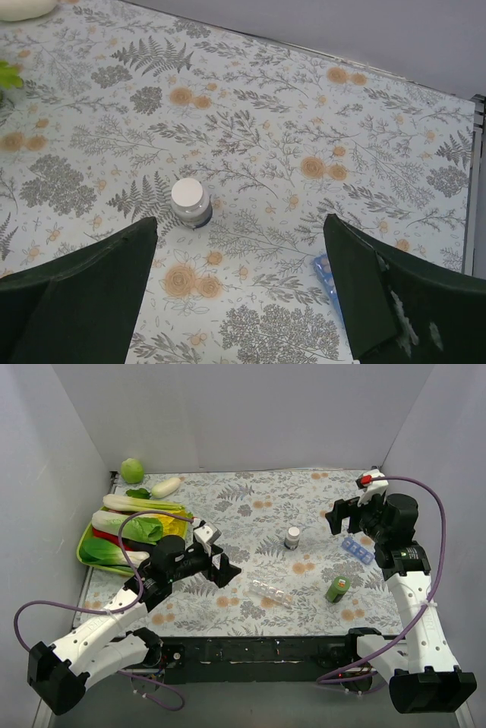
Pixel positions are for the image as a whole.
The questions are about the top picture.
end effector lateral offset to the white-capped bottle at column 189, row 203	left 6 centimeters
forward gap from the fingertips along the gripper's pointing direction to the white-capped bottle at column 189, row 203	13 centimeters
